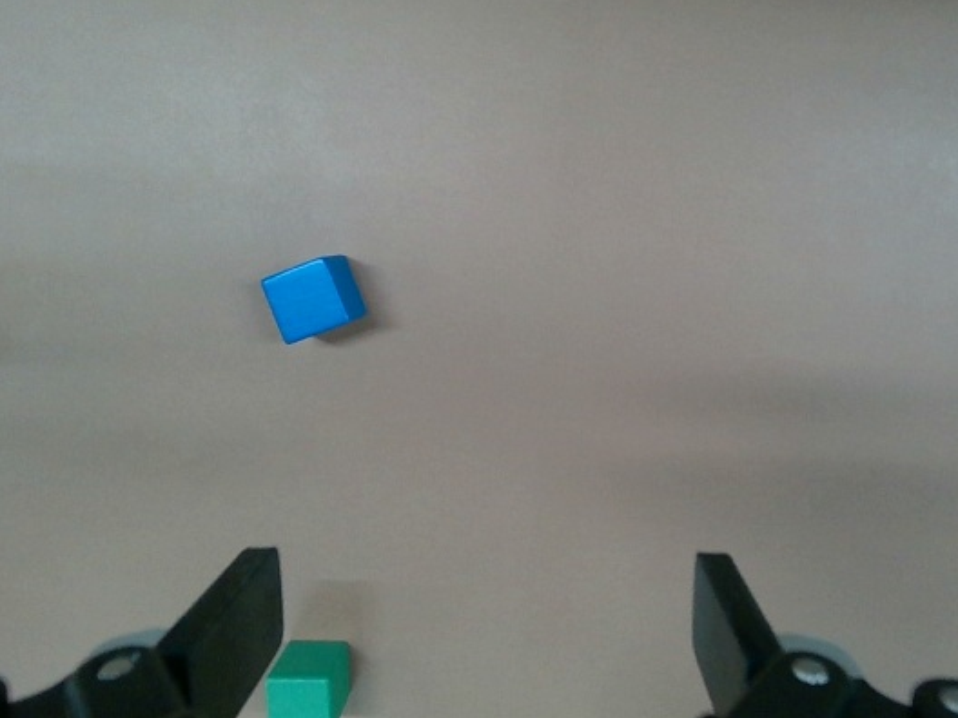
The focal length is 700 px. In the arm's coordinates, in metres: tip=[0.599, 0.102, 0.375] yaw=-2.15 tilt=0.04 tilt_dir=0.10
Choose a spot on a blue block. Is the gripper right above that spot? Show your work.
Blue block: at (314, 300)
Going straight down, the gripper lands at: (534, 348)
Gap right in the picture: about -0.151 m
Gap up in the picture: about 0.043 m
Picture right, in the arm's axes = (cos(yaw), sin(yaw)) = (cos(-2.15), sin(-2.15)) = (-0.547, -0.837)
Picture up, in the arm's axes = (-sin(yaw), cos(yaw)) = (0.837, -0.547)
Move = gap right * picture right + gap up * picture up = -0.151 * (-0.547, -0.837) + 0.043 * (0.837, -0.547) = (0.119, 0.103) m
Goal = tip + move = (0.599, 0.102) + (0.119, 0.103) = (0.718, 0.205) m
Distance to move = sqrt(0.119^2 + 0.103^2) = 0.157 m
Lined up (within 0.02 m)? 0.157 >= 0.02, so no
